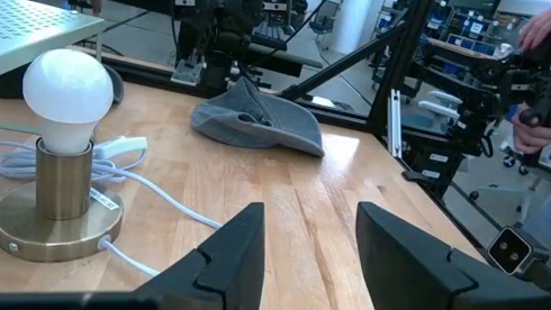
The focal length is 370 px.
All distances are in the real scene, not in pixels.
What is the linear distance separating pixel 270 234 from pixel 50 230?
7.88 inches

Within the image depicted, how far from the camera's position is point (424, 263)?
69 mm

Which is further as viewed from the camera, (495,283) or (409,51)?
(409,51)

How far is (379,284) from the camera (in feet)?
0.29

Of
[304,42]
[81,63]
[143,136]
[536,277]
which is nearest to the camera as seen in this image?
[81,63]

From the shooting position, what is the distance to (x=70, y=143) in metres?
0.27

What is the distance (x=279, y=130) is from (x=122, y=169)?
23.6 cm

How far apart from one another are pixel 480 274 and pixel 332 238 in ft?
1.15

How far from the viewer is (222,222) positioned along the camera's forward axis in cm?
37.9

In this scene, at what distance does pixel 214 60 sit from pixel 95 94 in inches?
19.03

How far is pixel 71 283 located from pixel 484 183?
357.0 centimetres

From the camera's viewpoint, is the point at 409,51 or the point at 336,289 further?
the point at 409,51

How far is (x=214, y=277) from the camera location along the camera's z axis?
0.207 feet

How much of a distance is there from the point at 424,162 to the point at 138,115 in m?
0.63

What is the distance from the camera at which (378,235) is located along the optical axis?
0.289ft

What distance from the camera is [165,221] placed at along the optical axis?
356 millimetres

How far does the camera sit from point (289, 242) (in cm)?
38.1

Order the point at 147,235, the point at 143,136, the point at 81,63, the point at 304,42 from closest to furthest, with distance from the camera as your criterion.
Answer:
the point at 81,63
the point at 147,235
the point at 143,136
the point at 304,42

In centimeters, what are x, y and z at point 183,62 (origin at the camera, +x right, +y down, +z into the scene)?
(-20.2, -20.4, 79.6)

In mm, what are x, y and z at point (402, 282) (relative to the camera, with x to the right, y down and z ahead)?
(27, 27, 77)

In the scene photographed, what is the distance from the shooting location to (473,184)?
317.3 centimetres

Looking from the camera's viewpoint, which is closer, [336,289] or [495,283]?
[495,283]

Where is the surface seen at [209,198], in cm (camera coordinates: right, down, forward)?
(-7.5, 4.9, 41.3)
